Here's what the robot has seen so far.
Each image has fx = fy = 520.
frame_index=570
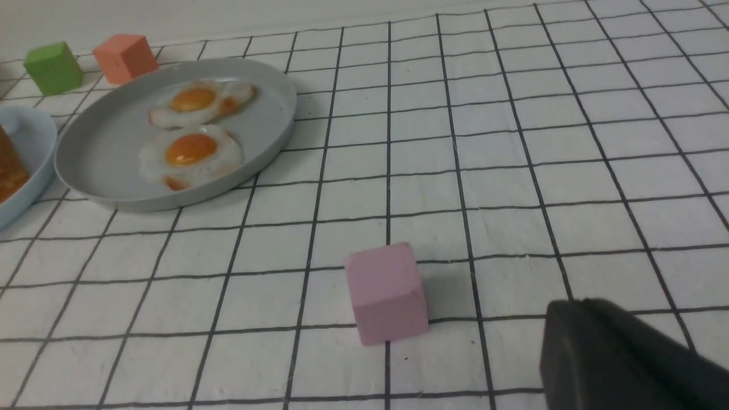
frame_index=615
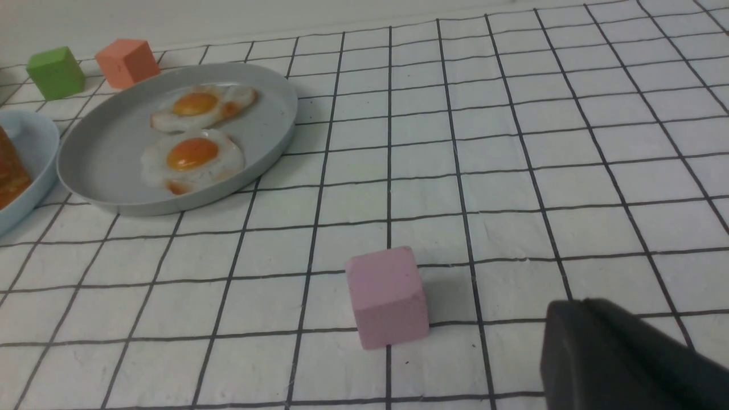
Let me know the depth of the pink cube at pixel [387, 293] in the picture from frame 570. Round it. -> approximately 0.24 m
